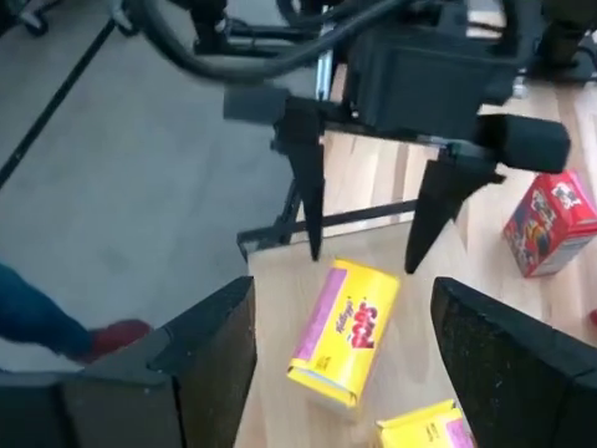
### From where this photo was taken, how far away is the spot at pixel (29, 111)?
2.111 m

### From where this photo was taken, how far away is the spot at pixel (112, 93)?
2.099 m

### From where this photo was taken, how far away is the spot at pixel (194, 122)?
1.913 m

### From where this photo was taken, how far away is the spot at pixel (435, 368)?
0.307 m

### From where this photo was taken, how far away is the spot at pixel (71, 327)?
1.183 m

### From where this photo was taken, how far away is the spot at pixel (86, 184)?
1.792 m

